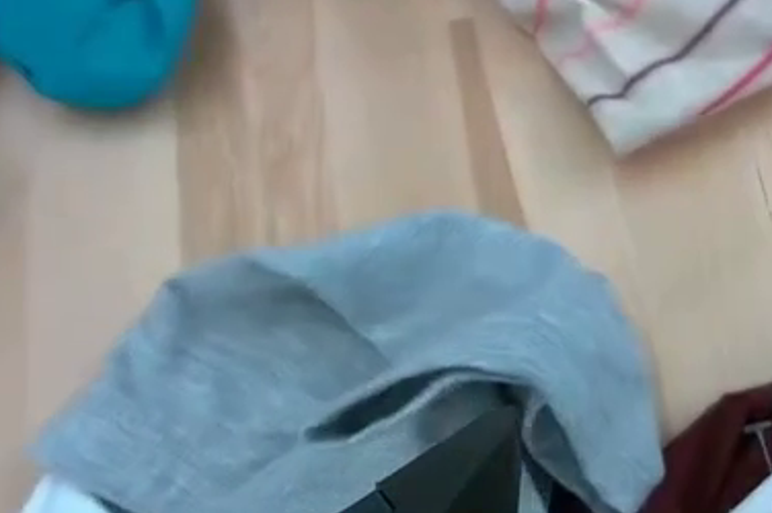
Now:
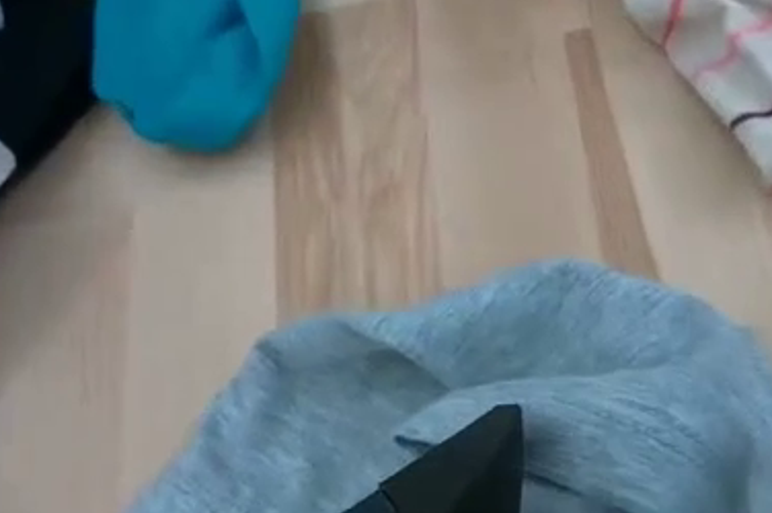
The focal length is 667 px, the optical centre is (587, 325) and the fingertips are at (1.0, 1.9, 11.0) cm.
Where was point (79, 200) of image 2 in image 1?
out of view
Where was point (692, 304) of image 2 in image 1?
[554, 250]
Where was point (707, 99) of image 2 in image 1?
[568, 82]
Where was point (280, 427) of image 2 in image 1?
[188, 358]
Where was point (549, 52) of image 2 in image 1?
[435, 36]
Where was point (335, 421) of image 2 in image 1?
[241, 352]
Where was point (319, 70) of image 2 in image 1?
[220, 43]
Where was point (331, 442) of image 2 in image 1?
[237, 371]
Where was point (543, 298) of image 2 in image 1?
[424, 243]
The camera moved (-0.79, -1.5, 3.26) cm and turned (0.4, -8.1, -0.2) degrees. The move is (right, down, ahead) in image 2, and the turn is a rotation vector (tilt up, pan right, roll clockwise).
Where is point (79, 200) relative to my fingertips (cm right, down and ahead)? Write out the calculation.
In image 1: out of view, so can't triangulate
Estimated depth: about 19.4 cm
Right of the camera: about -15.0 cm
Down from the camera: about -3.7 cm
Offset = (right, down, depth) - fingertips = (-15.0, -3.7, 19.4) - (1.0, 1.9, 11.0) = (-16.0, -5.6, 8.4) cm
Is that point where the fingertips would close? no
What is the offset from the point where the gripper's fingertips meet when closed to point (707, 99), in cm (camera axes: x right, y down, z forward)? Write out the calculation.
In image 1: (568, 82)
Lens distortion: small
Without the rotation = (568, 82) rotated by (-0.4, 8.1, 0.2) degrees = (663, 86)
Disparity in x = 663 - 707 = -44 px
Pixels from centre = 663 - 587 = 76 px
Depth = (focal length * move right - pixels from centre * move ahead) / disparity = (667 * (-0.79) - 76 * 3.26) / (-44) = (-526.93 - 247.76) / (-44) = -774.69 / (-44) = 17.6 cm
Right of the camera = (x - centre x) * depth / focal length = (707 - 587) * 17.6 / 667 = 3.2 cm
Down from the camera = (y - centre y) * depth / focal length = (99 - 325) * 17.6 / 667 = -6.0 cm
Offset = (right, down, depth) - fingertips = (3.2, -6.0, 17.6) - (1.0, 1.9, 11.0) = (2.2, -7.9, 6.6) cm
Is that point where the fingertips would close? no
